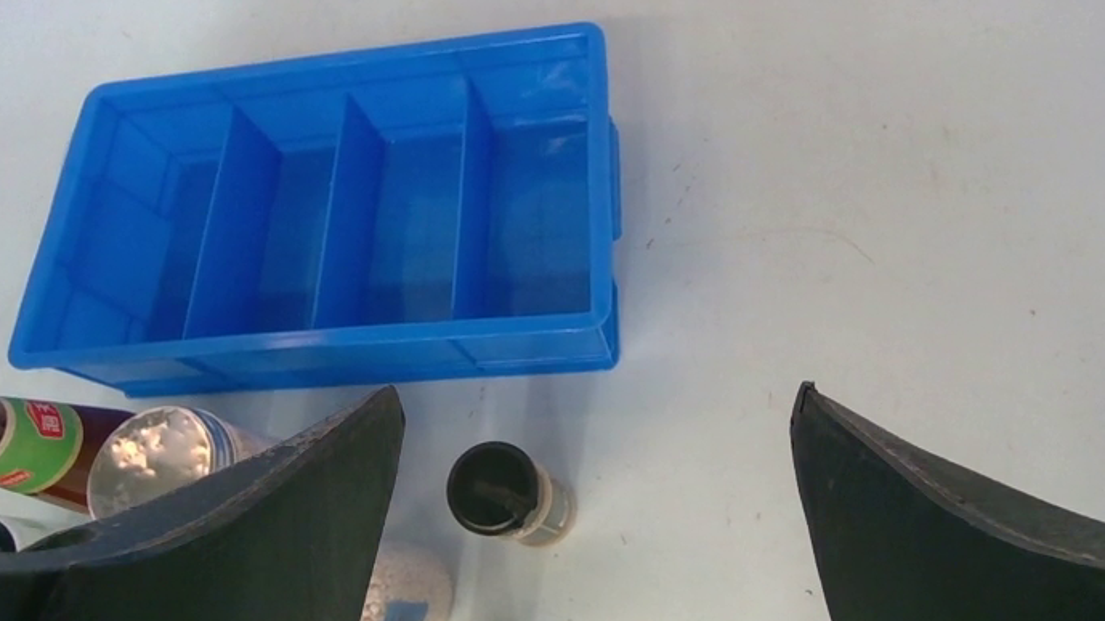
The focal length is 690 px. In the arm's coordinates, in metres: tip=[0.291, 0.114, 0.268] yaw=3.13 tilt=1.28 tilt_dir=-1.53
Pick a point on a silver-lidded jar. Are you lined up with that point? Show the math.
Silver-lidded jar: pixel (172, 443)
Spot straight below the gripper: (670, 533)
Gap right in the picture ≈ -0.194 m
Gap up in the picture ≈ 0.024 m
Picture right, in the arm's axes = (cos(yaw), sin(yaw)) = (cos(3.13), sin(3.13)) = (-1.000, 0.012)
Picture up, in the arm's axes = (-sin(yaw), cos(yaw)) = (-0.012, -1.000)
Move = gap right * picture right + gap up * picture up = -0.194 * (-1.000, 0.012) + 0.024 * (-0.012, -1.000) = (0.194, -0.026) m
Target = tip + move = (0.291, 0.114) + (0.194, -0.026) = (0.485, 0.088) m
Distance to move = sqrt(0.194^2 + (-0.026)^2) = 0.196 m
Lined up (within 0.02 m)? 0.196 >= 0.02, so no
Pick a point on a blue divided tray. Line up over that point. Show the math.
Blue divided tray: pixel (332, 222)
Spot straight below the gripper: (670, 533)
Gap right in the picture ≈ -0.196 m
Gap up in the picture ≈ 0.182 m
Picture right, in the arm's axes = (cos(yaw), sin(yaw)) = (cos(3.13), sin(3.13)) = (-1.000, 0.012)
Picture up, in the arm's axes = (-sin(yaw), cos(yaw)) = (-0.012, -1.000)
Move = gap right * picture right + gap up * picture up = -0.196 * (-1.000, 0.012) + 0.182 * (-0.012, -1.000) = (0.194, -0.184) m
Target = tip + move = (0.291, 0.114) + (0.194, -0.184) = (0.485, -0.070) m
Distance to move = sqrt(0.194^2 + (-0.184)^2) = 0.267 m
Lined up already (within 0.02 m)? 0.267 >= 0.02, so no
